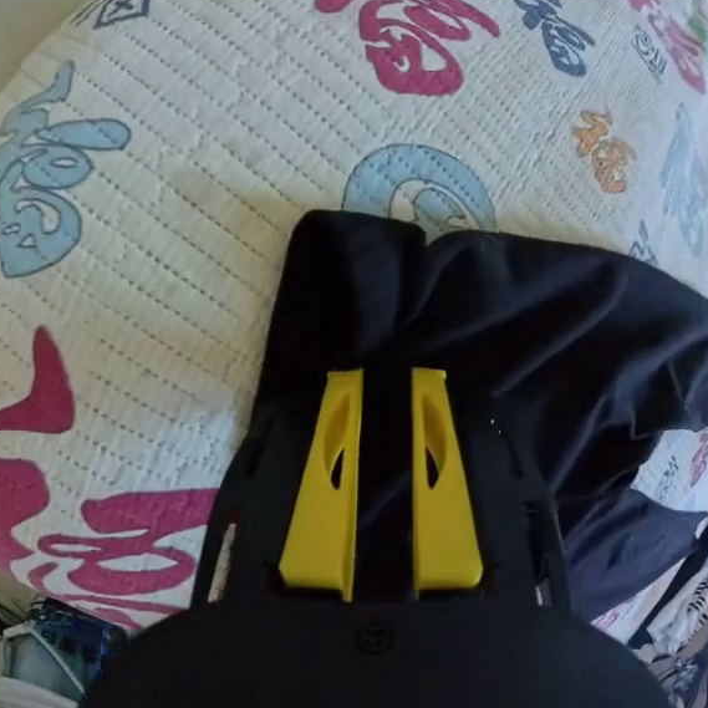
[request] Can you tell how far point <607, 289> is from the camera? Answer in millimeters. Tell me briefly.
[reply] In camera coordinates, point <607, 289> has a depth of 163 mm.
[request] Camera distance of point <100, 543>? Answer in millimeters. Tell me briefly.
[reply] The distance from the camera to point <100, 543> is 113 mm.
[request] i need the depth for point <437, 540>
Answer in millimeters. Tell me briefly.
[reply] The estimated depth of point <437, 540> from the camera is 64 mm.
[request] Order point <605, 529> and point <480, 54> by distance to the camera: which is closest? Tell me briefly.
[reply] In the depth comparison of point <605, 529> and point <480, 54>, the closer one is point <480, 54>.
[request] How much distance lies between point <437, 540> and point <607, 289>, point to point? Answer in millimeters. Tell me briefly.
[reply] Point <607, 289> lies at a distance from point <437, 540> of about 177 mm.
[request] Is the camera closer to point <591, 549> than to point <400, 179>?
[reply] no
